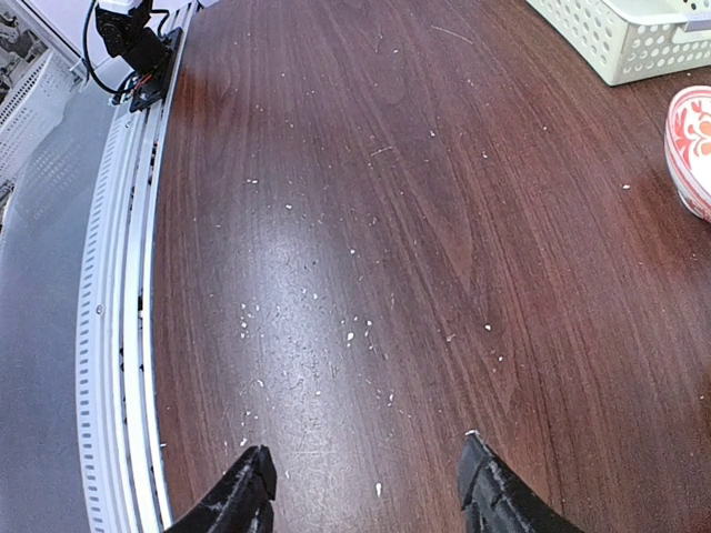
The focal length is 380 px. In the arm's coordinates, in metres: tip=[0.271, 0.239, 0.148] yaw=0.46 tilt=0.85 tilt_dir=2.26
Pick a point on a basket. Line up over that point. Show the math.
Basket: at (630, 39)
Where the gripper would land: (421, 437)
Error right in the picture: about 0.197 m
Error up in the picture: about 0.249 m
Picture right, in the arm's axes = (cos(yaw), sin(yaw)) = (cos(0.46), sin(0.46)) = (0.896, 0.444)
Picture up, in the arm's axes = (-sin(yaw), cos(yaw)) = (-0.444, 0.896)
Move = error right * picture right + error up * picture up = 0.197 * (0.896, 0.444) + 0.249 * (-0.444, 0.896) = (0.066, 0.311) m
New position = tip + move = (0.271, 0.239) + (0.066, 0.311) = (0.337, 0.550) m
Length of the move = sqrt(0.066^2 + 0.311^2) = 0.318 m
Lined up before the move (within 0.02 m)? 0.318 >= 0.02, so no
